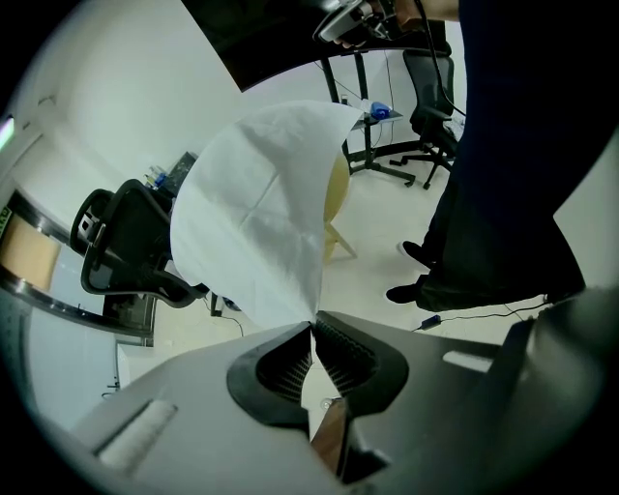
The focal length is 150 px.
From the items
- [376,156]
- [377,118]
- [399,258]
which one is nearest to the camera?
[377,118]

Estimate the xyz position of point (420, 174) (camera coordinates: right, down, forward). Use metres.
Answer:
(1.019, -0.651, 1.118)

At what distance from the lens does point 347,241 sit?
1.062m

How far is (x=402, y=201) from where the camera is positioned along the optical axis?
1.059m

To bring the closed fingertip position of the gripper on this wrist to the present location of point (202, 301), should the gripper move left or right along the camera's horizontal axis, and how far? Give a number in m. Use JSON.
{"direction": "left", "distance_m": 1.103}

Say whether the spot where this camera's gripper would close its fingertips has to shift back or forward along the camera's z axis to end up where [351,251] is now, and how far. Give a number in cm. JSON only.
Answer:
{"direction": "forward", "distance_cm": 78.2}

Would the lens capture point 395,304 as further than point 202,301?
No

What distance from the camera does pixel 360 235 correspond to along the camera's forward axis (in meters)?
1.054

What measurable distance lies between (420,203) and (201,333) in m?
2.256

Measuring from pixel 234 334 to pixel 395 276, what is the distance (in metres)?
1.275

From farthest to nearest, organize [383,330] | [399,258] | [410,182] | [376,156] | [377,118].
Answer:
[376,156], [410,182], [399,258], [377,118], [383,330]

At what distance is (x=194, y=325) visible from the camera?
3.663 feet

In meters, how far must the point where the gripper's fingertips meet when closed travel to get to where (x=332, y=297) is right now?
0.885

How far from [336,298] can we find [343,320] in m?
0.897

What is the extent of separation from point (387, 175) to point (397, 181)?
4.38 inches

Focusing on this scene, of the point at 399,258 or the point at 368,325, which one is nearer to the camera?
the point at 368,325

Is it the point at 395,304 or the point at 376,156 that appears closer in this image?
the point at 395,304

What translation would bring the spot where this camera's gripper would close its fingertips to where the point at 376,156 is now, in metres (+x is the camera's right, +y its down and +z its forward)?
(0.679, -0.983, 1.236)

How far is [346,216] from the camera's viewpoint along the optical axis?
3.784 feet

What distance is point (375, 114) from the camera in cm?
65.7

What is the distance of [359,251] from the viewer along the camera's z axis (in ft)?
3.298

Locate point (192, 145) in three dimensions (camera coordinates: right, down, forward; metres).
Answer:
(-1.110, -0.916, 0.982)

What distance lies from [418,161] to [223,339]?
8.043ft

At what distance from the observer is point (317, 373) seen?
0.707 m

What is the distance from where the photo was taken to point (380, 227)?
103.0 cm

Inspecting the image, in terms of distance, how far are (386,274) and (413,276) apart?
182 mm

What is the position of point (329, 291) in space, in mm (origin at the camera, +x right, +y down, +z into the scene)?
(116, 324, 952)
